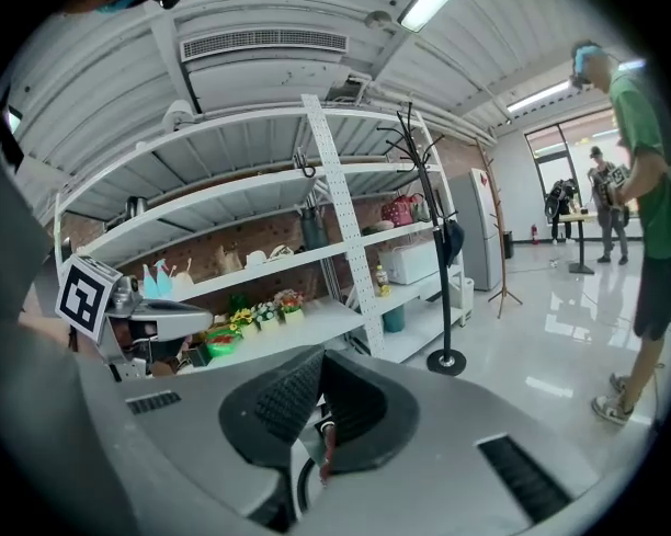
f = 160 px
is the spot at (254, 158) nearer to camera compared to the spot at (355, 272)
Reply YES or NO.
NO
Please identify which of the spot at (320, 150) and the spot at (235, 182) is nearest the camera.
the spot at (235, 182)
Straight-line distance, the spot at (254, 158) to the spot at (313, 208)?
79.6 cm
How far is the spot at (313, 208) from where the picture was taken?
81.8 cm
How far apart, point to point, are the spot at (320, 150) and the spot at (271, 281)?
104.6 cm
